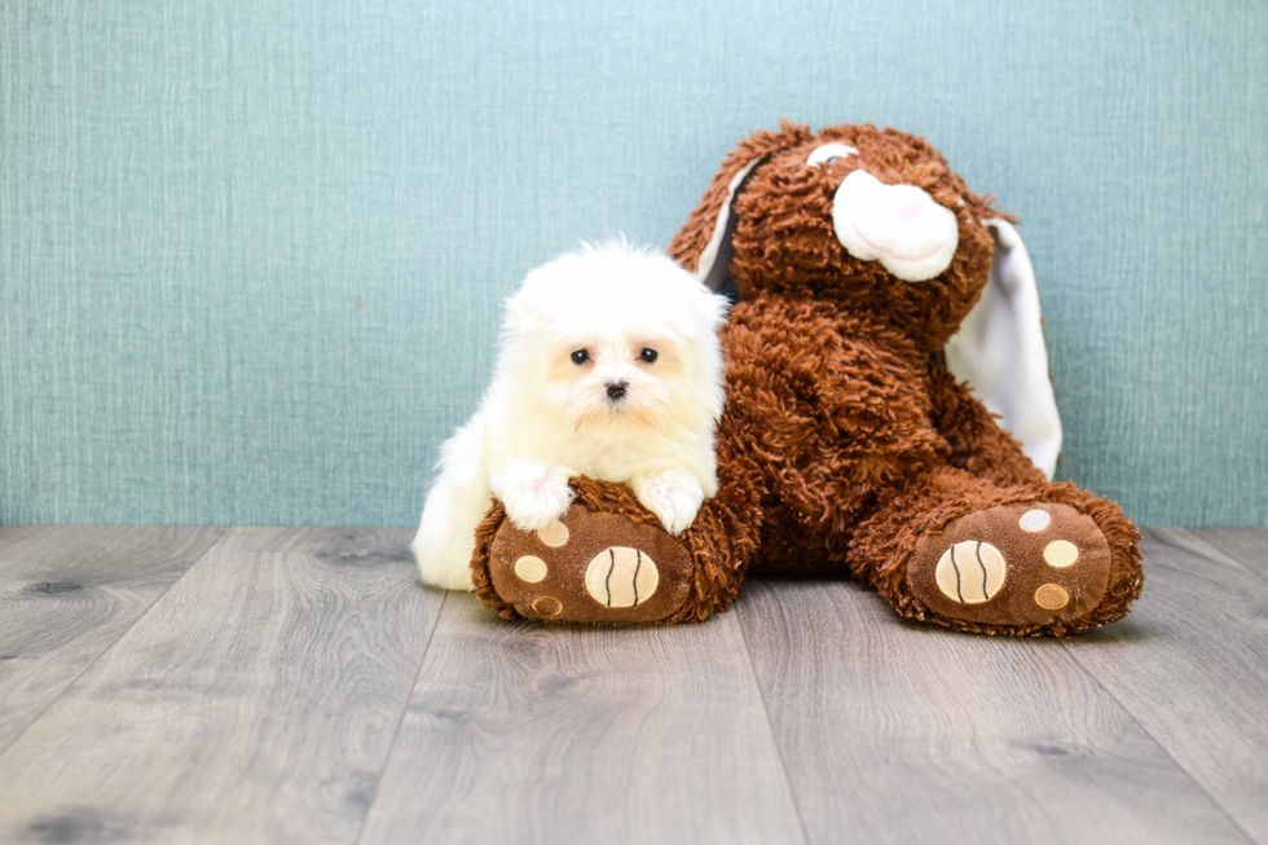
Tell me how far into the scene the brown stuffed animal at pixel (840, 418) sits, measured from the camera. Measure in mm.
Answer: 964
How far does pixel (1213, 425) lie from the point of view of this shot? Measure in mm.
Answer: 1113
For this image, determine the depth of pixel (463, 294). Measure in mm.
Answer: 1082
